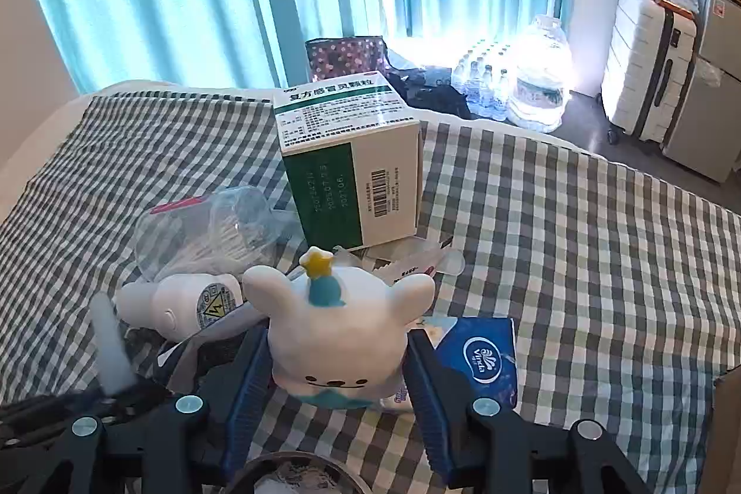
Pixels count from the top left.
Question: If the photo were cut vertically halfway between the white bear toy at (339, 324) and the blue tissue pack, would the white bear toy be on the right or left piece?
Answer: left

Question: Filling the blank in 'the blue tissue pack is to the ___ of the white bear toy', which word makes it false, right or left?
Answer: left

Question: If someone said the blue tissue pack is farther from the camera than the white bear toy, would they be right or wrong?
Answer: right

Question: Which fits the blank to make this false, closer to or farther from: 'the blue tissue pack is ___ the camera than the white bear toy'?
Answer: closer to

